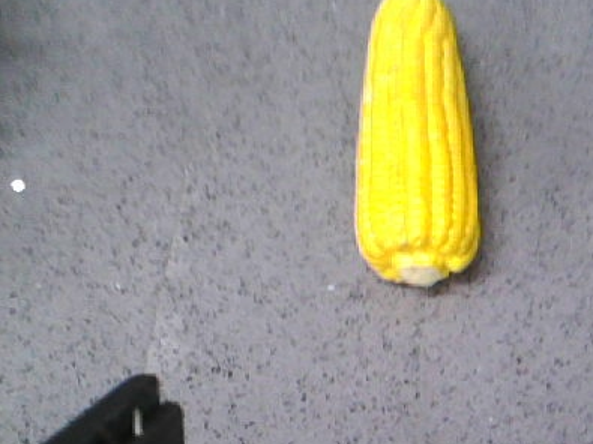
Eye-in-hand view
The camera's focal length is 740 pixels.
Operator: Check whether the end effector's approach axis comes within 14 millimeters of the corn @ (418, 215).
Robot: no
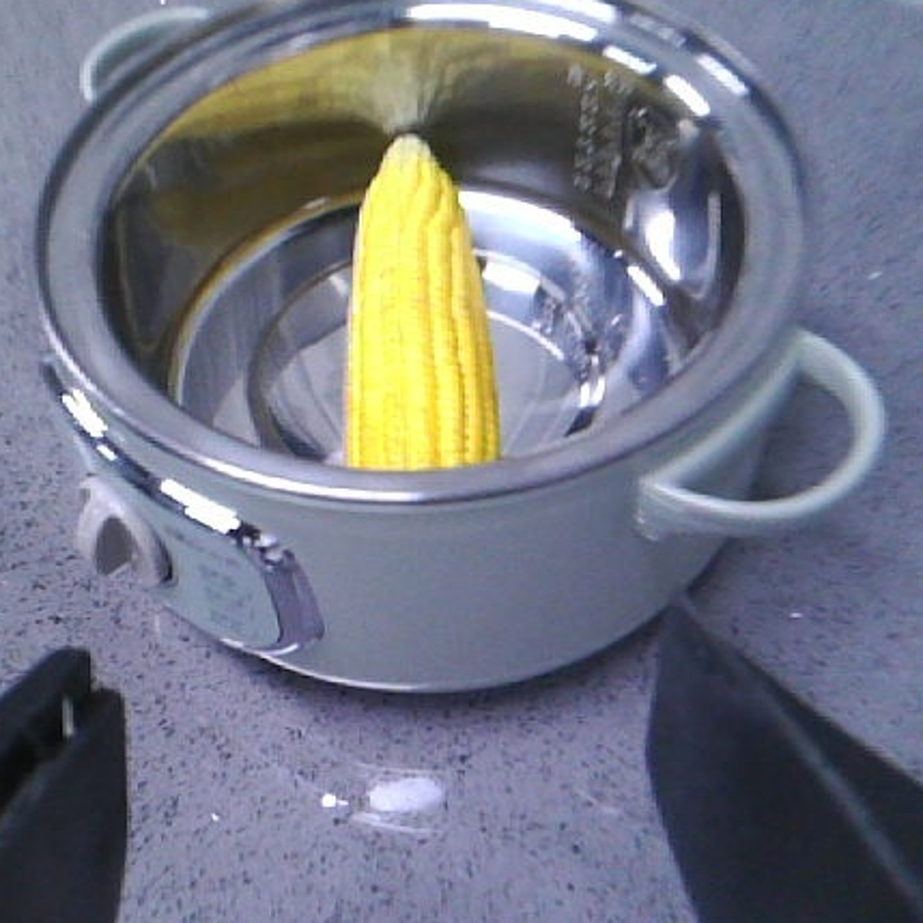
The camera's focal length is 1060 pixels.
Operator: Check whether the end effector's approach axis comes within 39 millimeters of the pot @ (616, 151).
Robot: no
